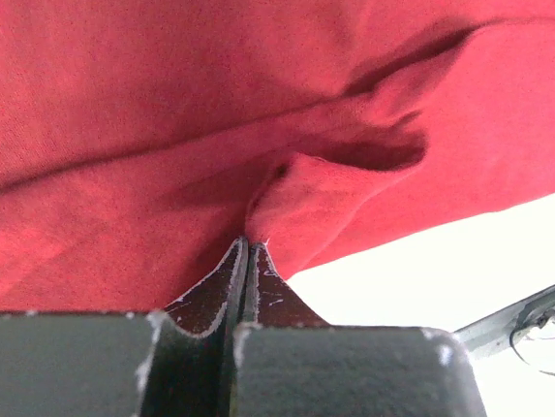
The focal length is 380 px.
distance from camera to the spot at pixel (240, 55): 5.4 inches
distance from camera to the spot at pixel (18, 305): 6.0 inches
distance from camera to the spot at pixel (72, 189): 5.2 inches
